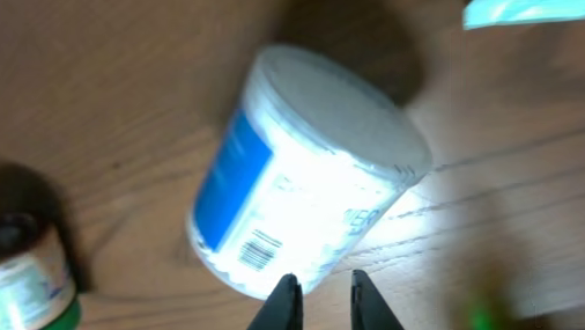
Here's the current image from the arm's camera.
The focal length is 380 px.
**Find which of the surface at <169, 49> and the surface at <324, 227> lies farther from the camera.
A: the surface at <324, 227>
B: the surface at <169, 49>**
B: the surface at <169, 49>

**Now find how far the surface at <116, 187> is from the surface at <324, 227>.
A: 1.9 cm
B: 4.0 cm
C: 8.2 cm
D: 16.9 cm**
D: 16.9 cm

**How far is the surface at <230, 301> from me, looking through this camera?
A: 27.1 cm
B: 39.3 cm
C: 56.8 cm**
A: 27.1 cm

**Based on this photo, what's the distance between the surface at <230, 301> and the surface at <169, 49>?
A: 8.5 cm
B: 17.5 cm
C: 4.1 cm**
B: 17.5 cm

